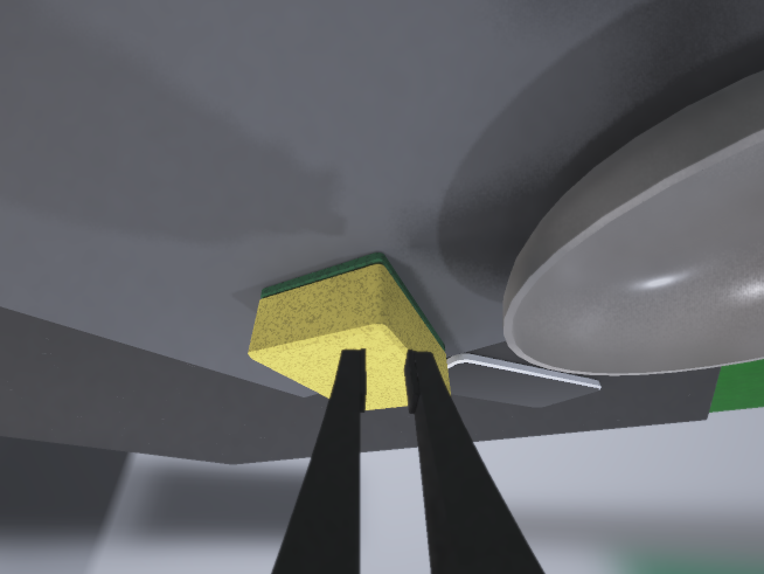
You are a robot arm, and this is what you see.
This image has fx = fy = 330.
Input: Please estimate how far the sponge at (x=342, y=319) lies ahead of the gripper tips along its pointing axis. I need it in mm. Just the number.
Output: 38
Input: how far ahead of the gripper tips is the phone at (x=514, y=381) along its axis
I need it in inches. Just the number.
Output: 4
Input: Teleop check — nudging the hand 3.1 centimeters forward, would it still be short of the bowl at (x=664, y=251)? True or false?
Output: True.
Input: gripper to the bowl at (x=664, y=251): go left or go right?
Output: right
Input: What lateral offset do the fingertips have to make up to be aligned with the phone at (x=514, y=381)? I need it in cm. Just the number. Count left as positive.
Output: -12
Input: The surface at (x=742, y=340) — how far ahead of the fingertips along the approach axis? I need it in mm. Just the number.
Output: 36
